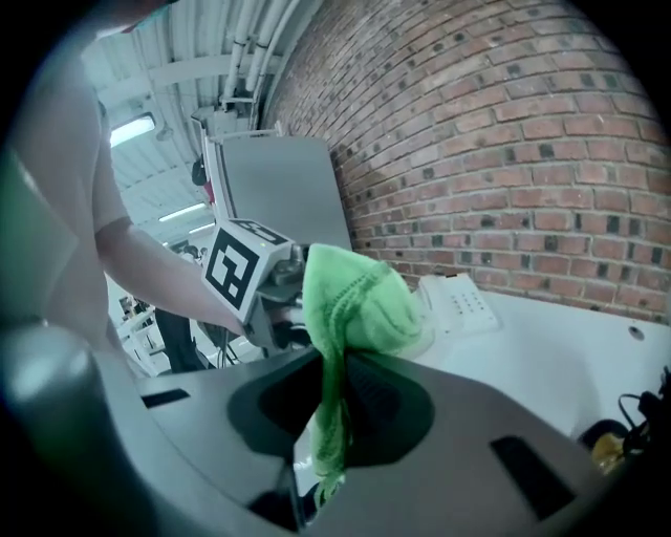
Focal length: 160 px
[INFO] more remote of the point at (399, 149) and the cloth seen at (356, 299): the point at (399, 149)
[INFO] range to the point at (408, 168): 493 mm
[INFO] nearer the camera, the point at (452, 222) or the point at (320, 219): the point at (452, 222)
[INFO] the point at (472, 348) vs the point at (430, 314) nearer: the point at (472, 348)
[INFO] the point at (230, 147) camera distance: 459 mm
